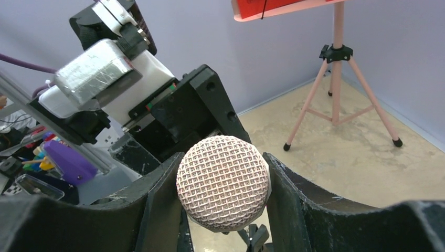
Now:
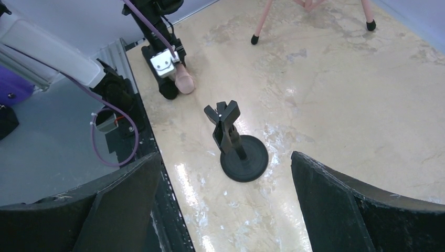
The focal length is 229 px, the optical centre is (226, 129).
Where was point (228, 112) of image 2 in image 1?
[258, 235]
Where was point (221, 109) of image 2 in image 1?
[252, 231]
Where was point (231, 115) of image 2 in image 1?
[261, 238]
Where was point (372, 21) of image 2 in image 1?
[398, 139]
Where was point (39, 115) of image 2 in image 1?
[96, 197]
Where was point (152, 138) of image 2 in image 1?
[187, 233]
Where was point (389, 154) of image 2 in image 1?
out of view
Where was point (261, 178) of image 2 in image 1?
out of view
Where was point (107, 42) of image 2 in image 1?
hidden
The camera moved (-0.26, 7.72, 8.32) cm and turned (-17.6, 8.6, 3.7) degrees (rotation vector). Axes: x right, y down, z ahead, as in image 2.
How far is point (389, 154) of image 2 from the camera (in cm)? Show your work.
Same point in image 1: out of view, so can't triangulate
Estimated depth ≈ 46.3 cm
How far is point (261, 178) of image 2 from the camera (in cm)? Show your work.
Same point in image 1: out of view, so can't triangulate
Estimated depth ≈ 50.2 cm
